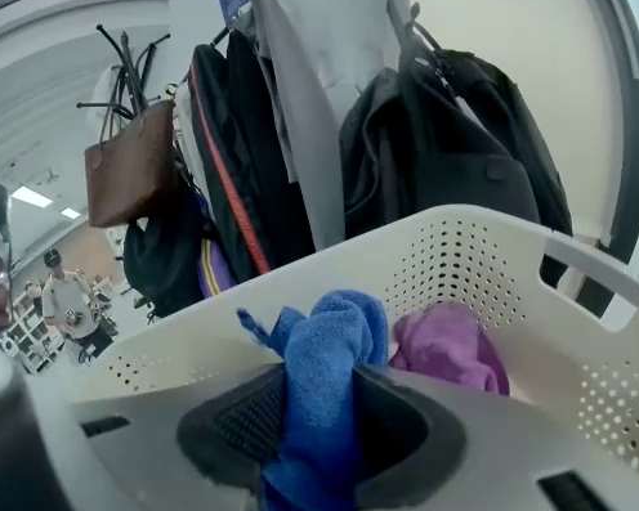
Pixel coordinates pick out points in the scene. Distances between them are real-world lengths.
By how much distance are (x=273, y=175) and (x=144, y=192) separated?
1.024ft

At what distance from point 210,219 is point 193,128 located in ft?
0.78

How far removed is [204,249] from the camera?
514 mm

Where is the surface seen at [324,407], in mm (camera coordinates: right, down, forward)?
(2, 77, 82)

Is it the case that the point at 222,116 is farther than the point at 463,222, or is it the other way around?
the point at 222,116

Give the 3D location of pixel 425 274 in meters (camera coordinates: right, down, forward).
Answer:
(0.102, 0.017, 0.172)

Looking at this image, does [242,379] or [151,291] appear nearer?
[242,379]

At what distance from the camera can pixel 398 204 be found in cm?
32.1

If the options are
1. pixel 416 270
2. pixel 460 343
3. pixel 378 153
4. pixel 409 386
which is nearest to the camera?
pixel 409 386

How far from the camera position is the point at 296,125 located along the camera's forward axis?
0.851 feet

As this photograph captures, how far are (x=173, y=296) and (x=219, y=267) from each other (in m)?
0.19

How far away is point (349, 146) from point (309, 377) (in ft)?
1.21

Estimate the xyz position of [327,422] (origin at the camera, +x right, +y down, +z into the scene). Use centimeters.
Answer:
(0.4, 8.6, 7.9)

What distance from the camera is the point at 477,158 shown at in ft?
0.55

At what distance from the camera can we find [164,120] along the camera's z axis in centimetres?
35.8

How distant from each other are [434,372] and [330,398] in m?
0.10

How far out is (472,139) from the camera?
0.563ft

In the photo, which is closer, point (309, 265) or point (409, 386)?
point (409, 386)

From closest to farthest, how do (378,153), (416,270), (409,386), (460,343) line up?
(409,386) → (460,343) → (416,270) → (378,153)

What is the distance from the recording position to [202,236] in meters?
0.50

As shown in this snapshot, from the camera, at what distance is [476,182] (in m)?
0.18

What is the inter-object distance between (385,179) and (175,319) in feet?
1.13

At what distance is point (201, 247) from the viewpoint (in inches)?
20.12
